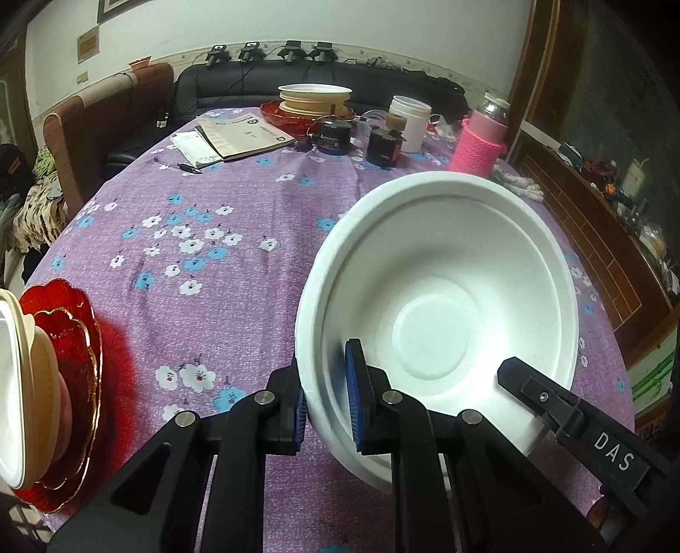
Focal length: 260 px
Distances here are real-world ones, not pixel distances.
How far is it from the point at (x=189, y=79) over to the point at (x=546, y=198)? Answer: around 2008 mm
which one is more distant the point at (x=103, y=252) or the point at (x=354, y=268) Answer: the point at (x=103, y=252)
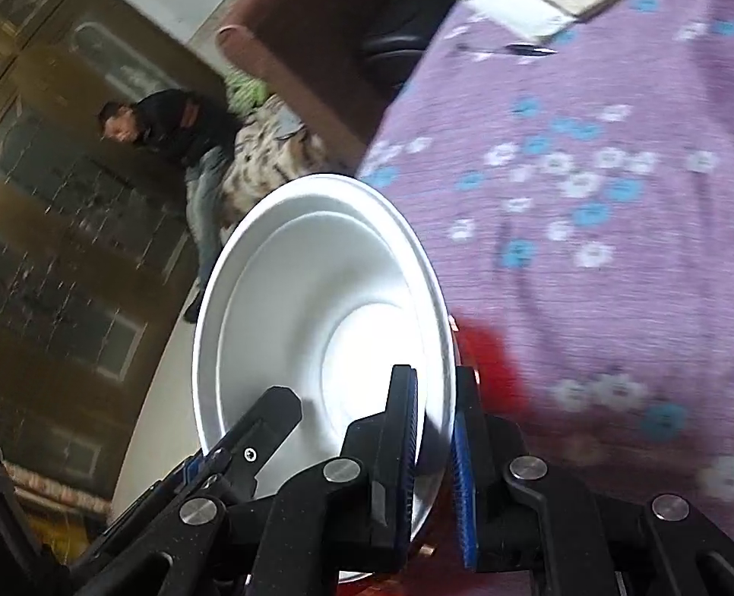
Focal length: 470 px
How far is it from the point at (x=269, y=107) over to the point at (x=122, y=199)? Answer: around 1269 mm
which one is more distant the point at (x=585, y=306) or the point at (x=629, y=79) Answer: the point at (x=629, y=79)
